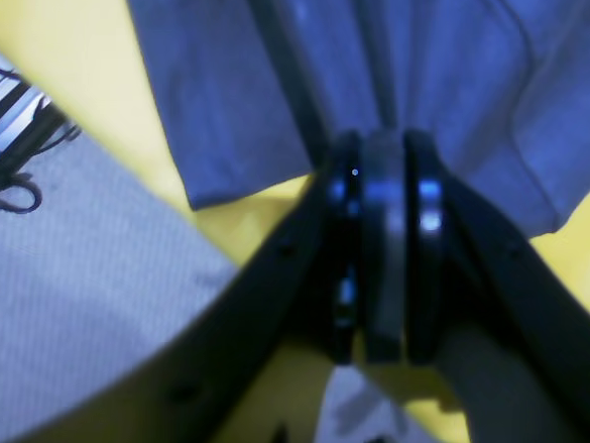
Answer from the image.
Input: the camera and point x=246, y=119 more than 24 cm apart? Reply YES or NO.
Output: NO.
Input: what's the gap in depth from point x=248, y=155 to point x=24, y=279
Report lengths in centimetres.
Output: 77.1 cm.
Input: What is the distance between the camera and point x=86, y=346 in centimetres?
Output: 97.6 cm.
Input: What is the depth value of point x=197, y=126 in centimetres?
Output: 16.6 cm.
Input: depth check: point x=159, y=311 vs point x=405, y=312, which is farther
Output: Point x=159, y=311.
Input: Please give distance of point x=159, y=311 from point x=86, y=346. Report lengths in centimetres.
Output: 12.7 cm.
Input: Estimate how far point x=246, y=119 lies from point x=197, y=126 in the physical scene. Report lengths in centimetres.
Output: 1.4 cm.
